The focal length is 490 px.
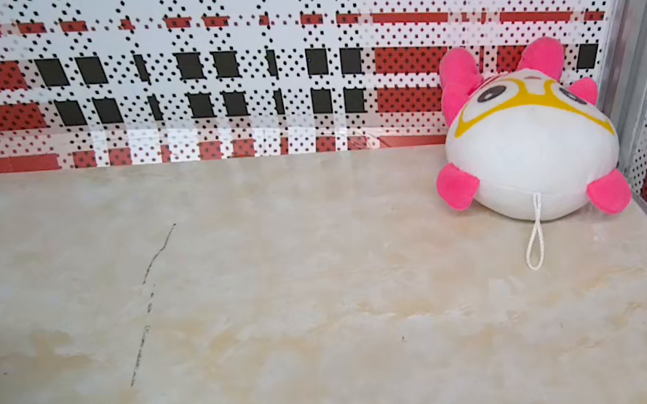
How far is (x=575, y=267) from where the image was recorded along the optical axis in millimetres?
313

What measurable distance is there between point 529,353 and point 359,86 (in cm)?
30.6

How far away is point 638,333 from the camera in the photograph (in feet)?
0.840

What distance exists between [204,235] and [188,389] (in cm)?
14.8

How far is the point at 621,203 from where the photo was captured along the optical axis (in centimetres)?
32.7

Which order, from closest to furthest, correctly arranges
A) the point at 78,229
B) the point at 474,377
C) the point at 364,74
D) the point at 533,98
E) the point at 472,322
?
1. the point at 474,377
2. the point at 472,322
3. the point at 533,98
4. the point at 78,229
5. the point at 364,74

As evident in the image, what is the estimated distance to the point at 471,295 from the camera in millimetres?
301

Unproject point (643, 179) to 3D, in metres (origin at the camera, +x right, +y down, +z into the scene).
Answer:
(0.307, -0.024, 0.424)

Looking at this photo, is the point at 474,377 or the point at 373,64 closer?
the point at 474,377

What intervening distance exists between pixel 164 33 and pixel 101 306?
9.31 inches

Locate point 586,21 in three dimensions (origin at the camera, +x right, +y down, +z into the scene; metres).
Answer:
(0.251, -0.161, 0.449)

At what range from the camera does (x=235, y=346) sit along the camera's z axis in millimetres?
293

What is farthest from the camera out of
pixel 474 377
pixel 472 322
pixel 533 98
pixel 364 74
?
pixel 364 74

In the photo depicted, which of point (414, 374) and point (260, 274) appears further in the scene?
point (260, 274)

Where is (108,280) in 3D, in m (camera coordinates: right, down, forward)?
(-0.138, 0.052, 0.363)

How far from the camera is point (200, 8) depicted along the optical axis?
1.531 ft

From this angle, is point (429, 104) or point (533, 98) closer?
point (533, 98)

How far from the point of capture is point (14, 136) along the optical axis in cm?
51.9

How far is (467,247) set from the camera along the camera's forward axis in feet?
1.138

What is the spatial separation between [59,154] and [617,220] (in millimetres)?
499

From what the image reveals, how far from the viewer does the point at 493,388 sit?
239 millimetres

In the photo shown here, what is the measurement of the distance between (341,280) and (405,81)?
229 mm

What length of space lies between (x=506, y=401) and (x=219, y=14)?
1.247ft
